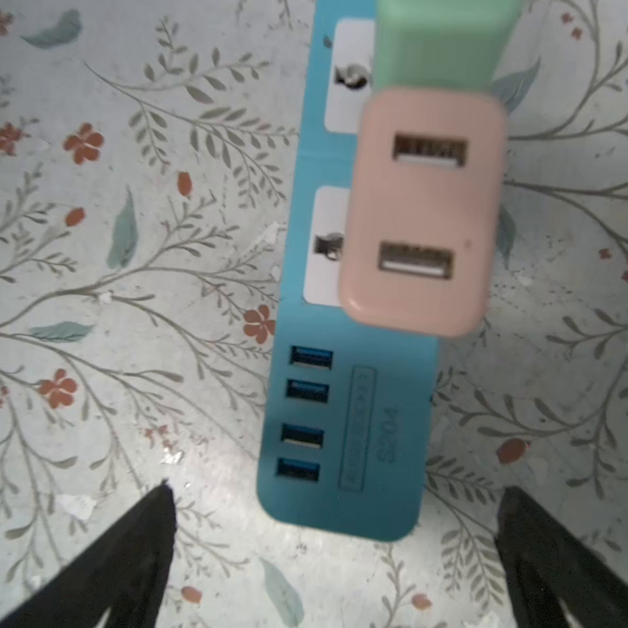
Treated as a south-up map, would the teal plug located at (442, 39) lie to the north of the blue power strip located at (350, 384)? Answer in JSON.
Answer:
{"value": "no"}
If I tell someone to run a cable straight from the camera to one object, which needs more cable, the teal plug or the blue power strip? Answer in JSON.
Answer:
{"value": "the blue power strip"}
Suppose a laser rangefinder on the camera measures both. Which reflection returns sooner, the teal plug or the blue power strip? Answer in JSON.
Answer:
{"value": "the teal plug"}
